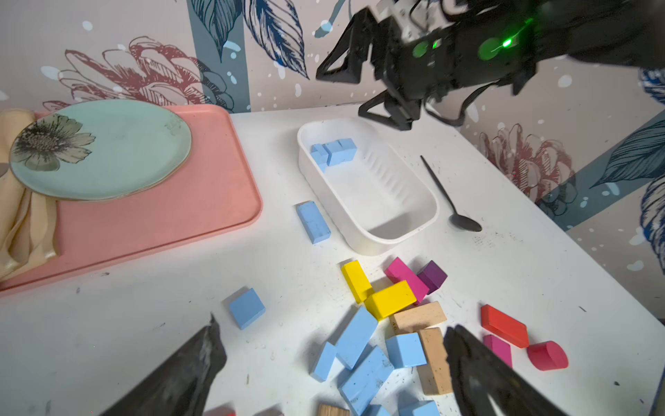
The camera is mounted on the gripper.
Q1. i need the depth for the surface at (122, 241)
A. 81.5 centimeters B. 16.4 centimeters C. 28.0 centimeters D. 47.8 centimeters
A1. C. 28.0 centimeters

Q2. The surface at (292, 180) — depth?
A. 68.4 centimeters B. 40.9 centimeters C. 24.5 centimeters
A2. B. 40.9 centimeters

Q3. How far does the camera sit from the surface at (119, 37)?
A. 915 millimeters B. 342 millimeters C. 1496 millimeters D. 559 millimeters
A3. B. 342 millimeters

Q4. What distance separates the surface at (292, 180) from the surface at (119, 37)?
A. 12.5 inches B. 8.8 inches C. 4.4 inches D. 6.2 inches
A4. A. 12.5 inches

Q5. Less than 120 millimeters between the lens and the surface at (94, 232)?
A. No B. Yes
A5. A. No

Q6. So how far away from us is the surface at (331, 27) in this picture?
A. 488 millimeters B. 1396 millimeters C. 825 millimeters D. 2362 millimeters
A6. A. 488 millimeters

